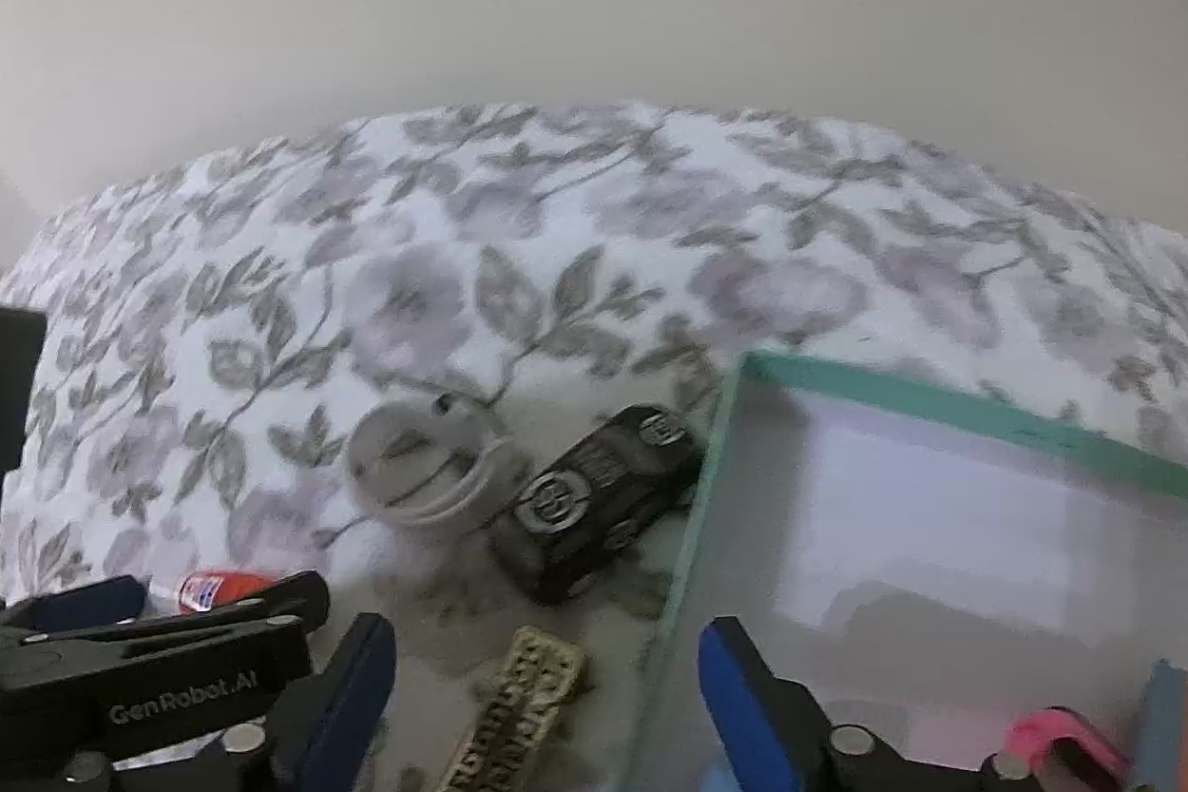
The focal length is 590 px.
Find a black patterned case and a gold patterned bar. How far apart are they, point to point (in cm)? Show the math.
Black patterned case: pixel (599, 503), depth: about 16.2 cm
Gold patterned bar: pixel (497, 760), depth: about 14.4 cm
Gap in the image plane: about 7.4 cm
Depth gap = 16.2 - 14.4 = 1.8 cm
Straight-line distance = sqrt(gap in the image plane^2 + depth gap^2) = sqrt(7.4^2 + 1.8^2) = 7.6 cm
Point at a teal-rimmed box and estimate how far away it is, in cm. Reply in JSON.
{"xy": [979, 427], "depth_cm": 15.3}
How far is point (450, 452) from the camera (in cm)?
21.0
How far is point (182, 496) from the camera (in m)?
0.23
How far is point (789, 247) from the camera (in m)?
0.23
